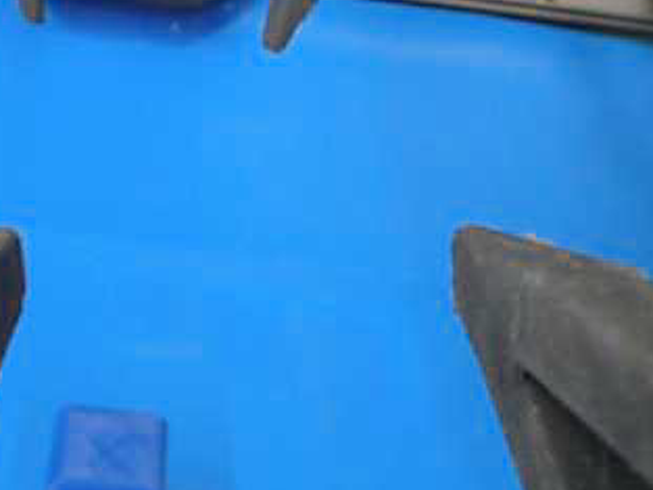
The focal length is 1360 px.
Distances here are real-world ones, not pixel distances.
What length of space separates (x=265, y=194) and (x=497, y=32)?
21.9 cm

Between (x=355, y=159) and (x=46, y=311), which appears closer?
(x=46, y=311)

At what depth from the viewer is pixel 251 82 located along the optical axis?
2.295ft

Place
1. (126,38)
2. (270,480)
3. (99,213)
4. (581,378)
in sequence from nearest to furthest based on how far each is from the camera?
(581,378) < (270,480) < (99,213) < (126,38)

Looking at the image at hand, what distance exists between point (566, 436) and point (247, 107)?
1.857 ft

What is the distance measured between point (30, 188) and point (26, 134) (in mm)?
40

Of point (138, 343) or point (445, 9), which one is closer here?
point (138, 343)

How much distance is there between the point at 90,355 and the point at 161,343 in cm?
3.0

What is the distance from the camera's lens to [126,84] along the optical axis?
0.676 m

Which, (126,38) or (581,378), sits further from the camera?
(126,38)

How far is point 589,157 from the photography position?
2.341ft

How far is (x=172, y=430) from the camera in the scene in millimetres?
517

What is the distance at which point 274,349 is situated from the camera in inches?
22.15

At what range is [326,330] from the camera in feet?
1.893

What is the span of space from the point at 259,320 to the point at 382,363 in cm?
5.5

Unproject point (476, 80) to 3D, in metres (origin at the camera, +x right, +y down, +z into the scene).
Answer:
(0.082, -0.090, 0.743)

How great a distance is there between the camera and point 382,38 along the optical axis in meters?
0.753

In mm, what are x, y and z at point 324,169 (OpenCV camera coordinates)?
(-1, -36, 659)

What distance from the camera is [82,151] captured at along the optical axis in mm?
631

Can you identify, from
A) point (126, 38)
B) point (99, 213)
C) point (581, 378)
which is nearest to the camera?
point (581, 378)

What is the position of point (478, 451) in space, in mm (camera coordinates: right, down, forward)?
(60, 82, 546)

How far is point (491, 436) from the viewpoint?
553 millimetres
